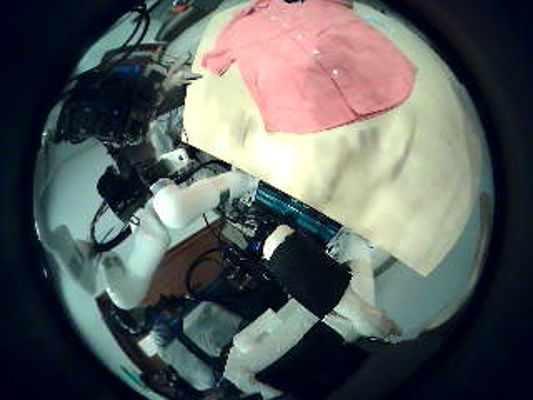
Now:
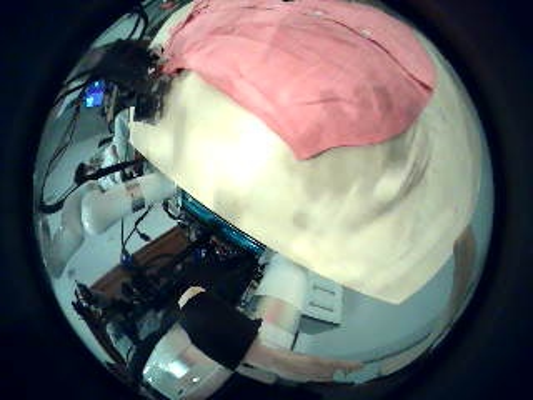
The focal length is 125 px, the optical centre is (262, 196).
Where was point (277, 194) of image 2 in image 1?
[363, 189]
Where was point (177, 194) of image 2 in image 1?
[253, 188]
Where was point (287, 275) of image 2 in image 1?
[362, 247]
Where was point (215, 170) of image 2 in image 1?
[316, 171]
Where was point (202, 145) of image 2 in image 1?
[305, 151]
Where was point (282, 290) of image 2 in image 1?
[363, 255]
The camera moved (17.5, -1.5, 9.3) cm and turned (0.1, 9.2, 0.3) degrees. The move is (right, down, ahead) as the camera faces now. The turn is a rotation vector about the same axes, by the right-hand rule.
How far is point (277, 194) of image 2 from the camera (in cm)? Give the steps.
Match in image 1: (363, 189)
Lens distortion: too large to triangulate
Estimated depth ≈ 19.0 cm
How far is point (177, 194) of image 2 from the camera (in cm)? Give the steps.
Match in image 1: (253, 188)
Lens distortion: too large to triangulate
Estimated depth ≈ 37.9 cm
